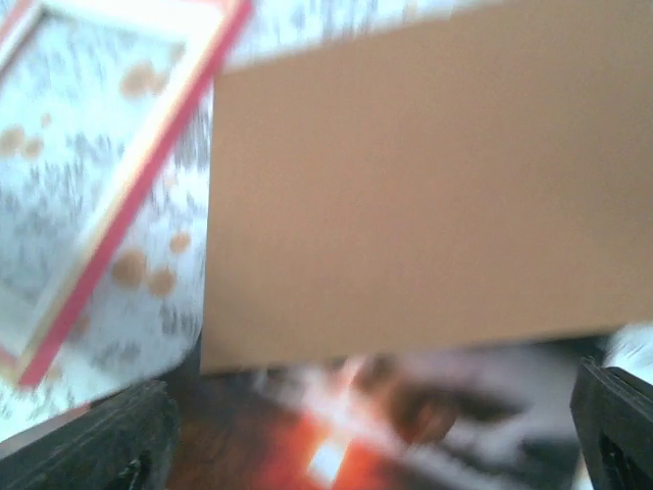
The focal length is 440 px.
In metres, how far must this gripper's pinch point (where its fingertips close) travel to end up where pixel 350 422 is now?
0.243

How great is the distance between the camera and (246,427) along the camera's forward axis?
1.124ft

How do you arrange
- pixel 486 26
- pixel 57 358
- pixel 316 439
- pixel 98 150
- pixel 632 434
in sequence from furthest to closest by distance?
pixel 98 150
pixel 57 358
pixel 486 26
pixel 316 439
pixel 632 434

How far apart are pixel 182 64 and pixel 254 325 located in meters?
0.301

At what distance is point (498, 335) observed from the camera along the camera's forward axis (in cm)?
30.0

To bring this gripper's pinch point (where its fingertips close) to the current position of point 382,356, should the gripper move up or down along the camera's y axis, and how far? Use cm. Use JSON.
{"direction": "down", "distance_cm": 4.8}

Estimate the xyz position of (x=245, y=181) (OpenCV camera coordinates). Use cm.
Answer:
(-7.4, -5.9, 41.5)

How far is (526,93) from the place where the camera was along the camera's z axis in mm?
350

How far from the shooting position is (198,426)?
35.6 centimetres

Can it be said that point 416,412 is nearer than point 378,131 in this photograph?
Yes

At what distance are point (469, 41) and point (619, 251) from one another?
225mm

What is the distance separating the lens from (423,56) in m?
0.395

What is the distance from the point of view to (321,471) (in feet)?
1.030

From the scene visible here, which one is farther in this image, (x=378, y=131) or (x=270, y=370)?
(x=378, y=131)

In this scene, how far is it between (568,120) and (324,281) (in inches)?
9.16

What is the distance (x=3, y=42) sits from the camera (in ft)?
1.974

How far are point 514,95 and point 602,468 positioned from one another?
0.335 metres

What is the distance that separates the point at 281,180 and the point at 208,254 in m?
0.093

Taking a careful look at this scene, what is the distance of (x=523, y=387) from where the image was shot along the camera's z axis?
287 mm

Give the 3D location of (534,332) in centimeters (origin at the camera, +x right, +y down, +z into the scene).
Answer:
(14.5, 6.1, 29.4)

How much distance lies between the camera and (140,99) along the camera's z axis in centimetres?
49.6

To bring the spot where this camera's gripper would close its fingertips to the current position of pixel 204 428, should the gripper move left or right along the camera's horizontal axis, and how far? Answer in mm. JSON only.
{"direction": "left", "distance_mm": 106}

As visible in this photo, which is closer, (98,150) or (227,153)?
(227,153)

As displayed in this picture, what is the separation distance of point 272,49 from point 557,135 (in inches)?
11.47

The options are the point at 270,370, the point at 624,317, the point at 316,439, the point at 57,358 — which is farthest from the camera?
the point at 57,358

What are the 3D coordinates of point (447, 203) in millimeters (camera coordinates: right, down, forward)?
(97, -33, 342)

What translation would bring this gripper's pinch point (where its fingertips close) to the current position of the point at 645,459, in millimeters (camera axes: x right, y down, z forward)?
(45, 3, -24)
